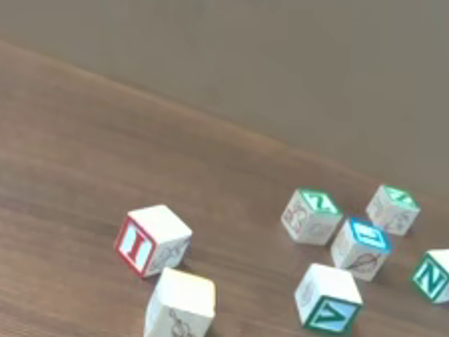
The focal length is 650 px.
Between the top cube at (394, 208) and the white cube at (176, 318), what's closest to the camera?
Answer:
The white cube
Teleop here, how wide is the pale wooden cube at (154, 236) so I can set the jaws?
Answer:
4.3 cm
